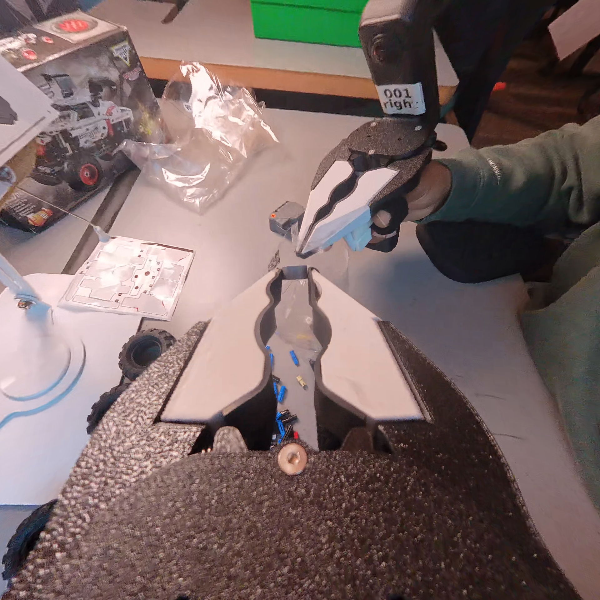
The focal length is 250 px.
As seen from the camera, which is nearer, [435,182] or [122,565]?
[122,565]

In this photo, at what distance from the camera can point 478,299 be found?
332 millimetres

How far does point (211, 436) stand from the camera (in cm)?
6.2

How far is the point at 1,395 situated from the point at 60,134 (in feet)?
1.012

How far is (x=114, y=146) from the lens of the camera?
0.372 metres

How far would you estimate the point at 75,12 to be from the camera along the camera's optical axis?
1.109 feet

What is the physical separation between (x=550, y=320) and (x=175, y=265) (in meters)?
0.449

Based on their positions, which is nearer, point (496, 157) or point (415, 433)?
point (415, 433)

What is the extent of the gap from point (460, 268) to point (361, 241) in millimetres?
184

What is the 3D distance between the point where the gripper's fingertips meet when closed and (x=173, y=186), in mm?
321

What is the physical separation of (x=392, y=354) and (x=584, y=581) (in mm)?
329

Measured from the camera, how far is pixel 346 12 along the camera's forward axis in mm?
471

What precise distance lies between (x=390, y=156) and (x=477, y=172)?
5.69 inches

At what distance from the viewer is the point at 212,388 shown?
2.80 inches

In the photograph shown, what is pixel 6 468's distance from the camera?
8.82 inches

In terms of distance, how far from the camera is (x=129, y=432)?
0.060 m

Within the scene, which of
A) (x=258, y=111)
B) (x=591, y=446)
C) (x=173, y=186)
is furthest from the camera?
(x=258, y=111)

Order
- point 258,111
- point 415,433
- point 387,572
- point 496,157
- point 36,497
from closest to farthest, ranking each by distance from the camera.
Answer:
point 387,572 → point 415,433 → point 36,497 → point 496,157 → point 258,111

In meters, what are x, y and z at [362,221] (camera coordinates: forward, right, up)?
(0.204, 0.051, 0.064)

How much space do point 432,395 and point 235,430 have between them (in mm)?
54

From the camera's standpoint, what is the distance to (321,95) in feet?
1.666

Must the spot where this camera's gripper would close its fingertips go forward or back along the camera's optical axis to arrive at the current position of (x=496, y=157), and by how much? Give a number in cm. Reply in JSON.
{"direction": "forward", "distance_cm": 14.6}

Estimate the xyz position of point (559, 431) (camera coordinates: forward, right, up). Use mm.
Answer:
(264, 273, -138)

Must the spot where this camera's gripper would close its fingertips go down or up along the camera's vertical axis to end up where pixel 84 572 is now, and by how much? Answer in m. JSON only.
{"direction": "down", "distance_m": 0.056}

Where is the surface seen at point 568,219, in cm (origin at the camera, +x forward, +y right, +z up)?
(33.8, 36.1, 10.8)

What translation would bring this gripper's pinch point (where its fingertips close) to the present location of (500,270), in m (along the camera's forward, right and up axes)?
(0.185, 0.269, 0.025)

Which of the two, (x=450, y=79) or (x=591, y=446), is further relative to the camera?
(x=450, y=79)
